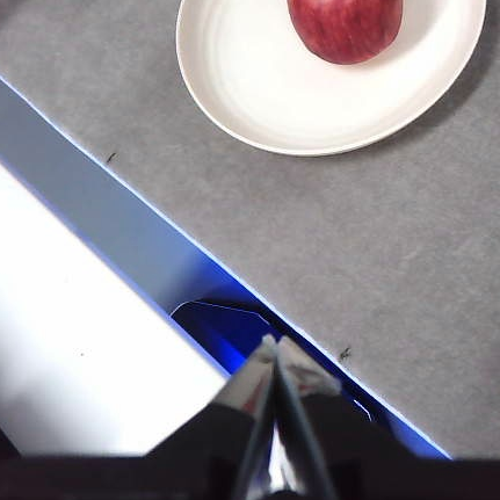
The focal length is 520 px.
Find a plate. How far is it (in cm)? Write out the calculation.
Location: (268, 81)
Edge pixels: (180, 66), (464, 66)
Size in pixels = 464 - 180 = 284 px
Real size ≈ 18.5 cm
Distance from the camera = focal length × real size / size in pixels = 520 × 18.5 / 284 = 33.9 cm
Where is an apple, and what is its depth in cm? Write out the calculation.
Location: (343, 15)
Edge pixels: (291, 20), (400, 20)
Size in pixels = 400 - 291 = 109 px
Real size ≈ 6.5 cm
Distance from the camera = focal length × real size / size in pixels = 520 × 6.5 / 109 = 31.0 cm
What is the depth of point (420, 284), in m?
0.310
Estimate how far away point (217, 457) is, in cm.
7.5
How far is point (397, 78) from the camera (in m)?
0.340
